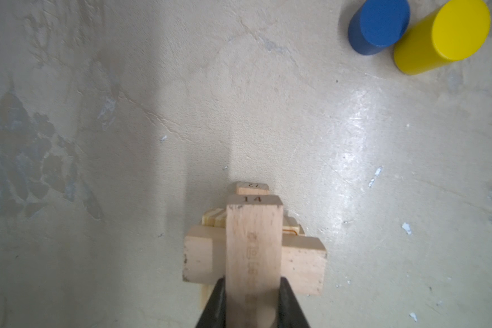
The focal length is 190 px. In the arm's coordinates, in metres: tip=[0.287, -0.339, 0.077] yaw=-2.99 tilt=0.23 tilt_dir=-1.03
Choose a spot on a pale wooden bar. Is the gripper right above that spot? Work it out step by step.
Pale wooden bar: at (253, 242)
Where the gripper would land: (250, 271)
Offset right in the image ~ 0.001 m
Offset up in the image ~ 0.022 m
Image right, in the arm's axes = (cos(yaw), sin(yaw)) = (cos(-2.99), sin(-2.99)) = (-0.989, -0.151)
Image up, in the arm's axes = (-sin(yaw), cos(yaw)) = (0.151, -0.989)
Move = offset right * image right + offset up * image up = 0.001 * (-0.989, -0.151) + 0.022 * (0.151, -0.989) = (0.002, -0.022) m
New position = tip + move = (0.287, -0.339) + (0.002, -0.022) = (0.289, -0.361) m
Distance to move = sqrt(0.002**2 + (-0.022)**2) = 0.022 m
Lined up (within 0.02 m)? 0.022 >= 0.02, so no
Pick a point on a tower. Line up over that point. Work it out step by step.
Tower: at (302, 262)
Where the gripper would land: (250, 271)
Offset right in the image ~ 0.027 m
Offset up in the image ~ 0.002 m
Image right, in the arm's axes = (cos(yaw), sin(yaw)) = (cos(-2.99), sin(-2.99)) = (-0.989, -0.151)
Image up, in the arm's axes = (-sin(yaw), cos(yaw)) = (0.151, -0.989)
Move = offset right * image right + offset up * image up = 0.027 * (-0.989, -0.151) + 0.002 * (0.151, -0.989) = (-0.026, -0.006) m
New position = tip + move = (0.287, -0.339) + (-0.026, -0.006) = (0.261, -0.345) m
Distance to move = sqrt((-0.026)**2 + (-0.006)**2) = 0.027 m
Lined up before the move (within 0.02 m)? 0.027 >= 0.02, so no
